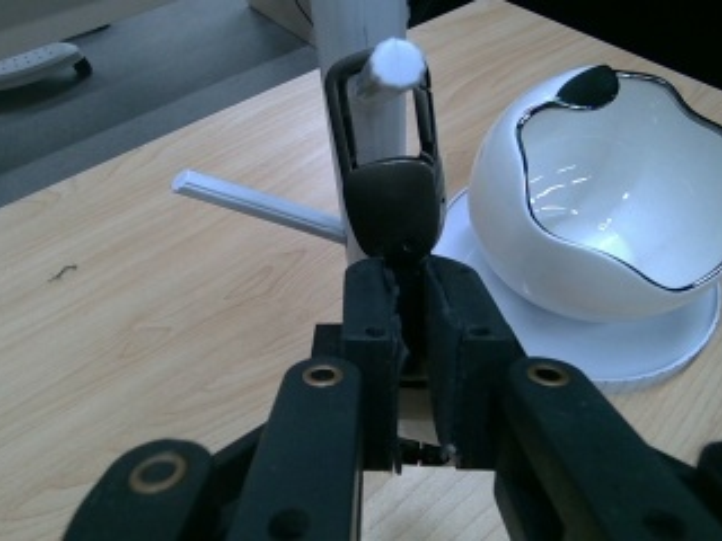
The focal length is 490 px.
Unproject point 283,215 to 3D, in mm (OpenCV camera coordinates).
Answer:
(-22, -16, 141)

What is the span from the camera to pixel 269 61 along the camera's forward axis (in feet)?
5.391

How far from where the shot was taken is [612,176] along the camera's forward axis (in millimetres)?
292

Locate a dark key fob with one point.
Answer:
[391, 204]

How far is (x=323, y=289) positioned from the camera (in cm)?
31.1

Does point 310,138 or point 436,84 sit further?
point 436,84

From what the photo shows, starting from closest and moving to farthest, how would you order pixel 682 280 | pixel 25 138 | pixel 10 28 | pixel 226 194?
pixel 226 194 < pixel 682 280 < pixel 10 28 < pixel 25 138

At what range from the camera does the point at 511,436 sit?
74 millimetres

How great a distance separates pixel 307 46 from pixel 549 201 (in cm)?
160.5

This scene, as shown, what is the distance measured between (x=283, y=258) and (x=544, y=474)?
0.281 m

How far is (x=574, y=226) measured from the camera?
1.002ft

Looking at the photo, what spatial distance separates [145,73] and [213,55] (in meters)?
0.235

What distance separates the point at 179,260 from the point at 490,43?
0.374 meters

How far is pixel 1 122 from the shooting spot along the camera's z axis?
1.496 meters

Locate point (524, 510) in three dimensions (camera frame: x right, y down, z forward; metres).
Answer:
(0.023, 0.034, 0.068)

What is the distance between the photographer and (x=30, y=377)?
11.05 inches

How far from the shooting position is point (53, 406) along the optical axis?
0.269 metres

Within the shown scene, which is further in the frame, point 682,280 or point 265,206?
point 682,280

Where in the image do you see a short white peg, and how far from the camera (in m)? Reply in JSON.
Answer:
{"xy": [382, 75], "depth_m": 0.079}
